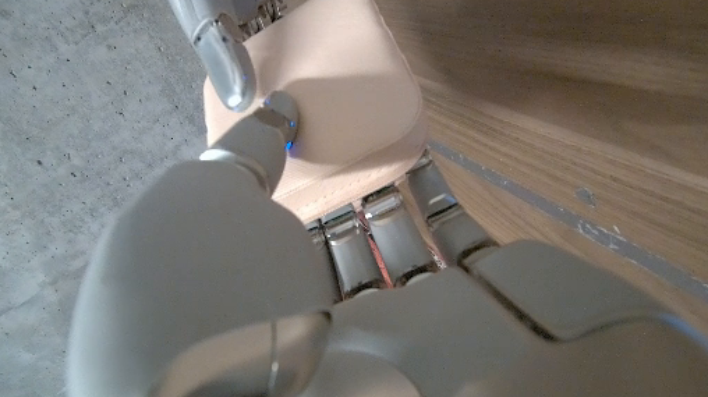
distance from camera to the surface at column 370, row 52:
14.5 cm.
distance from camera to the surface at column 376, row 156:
12.9 cm.
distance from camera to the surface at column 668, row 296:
25.9 cm.
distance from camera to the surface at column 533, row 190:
32.4 cm.
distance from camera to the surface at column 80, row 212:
64.8 cm.
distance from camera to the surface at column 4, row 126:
53.1 cm.
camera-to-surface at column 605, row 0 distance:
20.1 cm.
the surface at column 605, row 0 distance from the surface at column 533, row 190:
16.0 cm.
